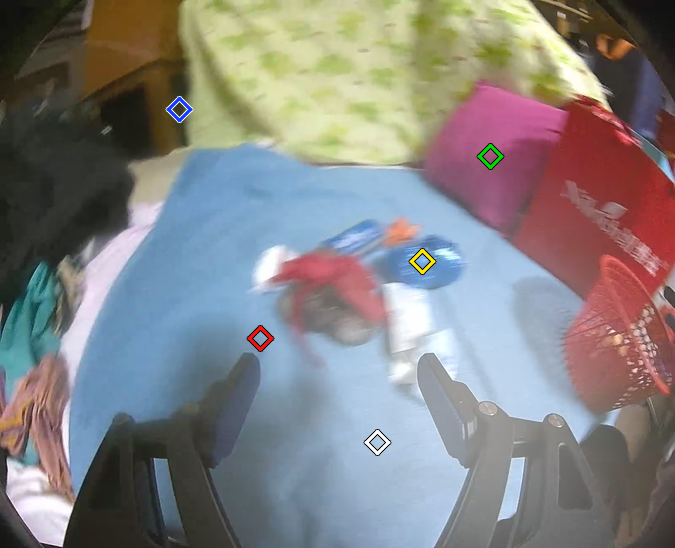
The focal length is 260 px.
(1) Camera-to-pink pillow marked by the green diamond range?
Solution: 40.6 cm.
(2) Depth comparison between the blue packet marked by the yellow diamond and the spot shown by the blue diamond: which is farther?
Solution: The spot shown by the blue diamond.
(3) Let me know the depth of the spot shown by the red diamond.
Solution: 27.9 cm.
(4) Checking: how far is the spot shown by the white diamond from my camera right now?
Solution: 19.9 cm.
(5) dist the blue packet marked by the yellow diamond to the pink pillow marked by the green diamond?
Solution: 33.6 cm.
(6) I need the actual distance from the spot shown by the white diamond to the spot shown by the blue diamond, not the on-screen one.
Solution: 110.5 cm.
